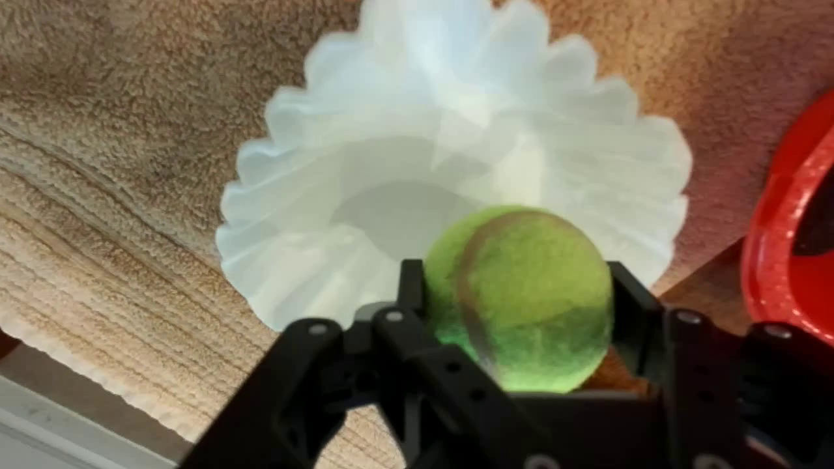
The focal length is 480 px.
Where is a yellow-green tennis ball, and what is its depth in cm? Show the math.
Pixel: (527, 292)
Edge pixels: (428, 296), (612, 301)
Apparent span = √((612 − 428)² + (301 − 296)²) = 184 px
True span ≈ 5.4 cm
Depth = focal length × true span / apparent span = 480 × 5.4 / 184 = 14.1 cm
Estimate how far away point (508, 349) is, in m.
0.13
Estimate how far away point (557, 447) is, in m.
0.08
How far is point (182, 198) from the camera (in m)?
0.20
